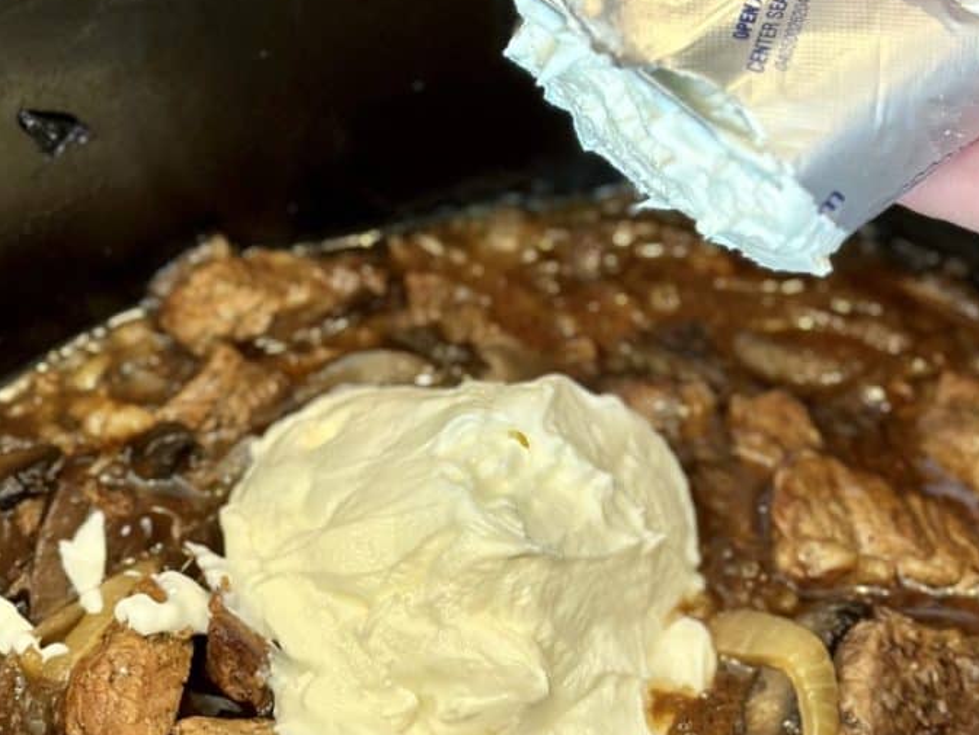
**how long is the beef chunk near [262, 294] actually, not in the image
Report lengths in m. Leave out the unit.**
0.043

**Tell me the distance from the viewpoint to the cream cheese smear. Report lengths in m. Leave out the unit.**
0.434

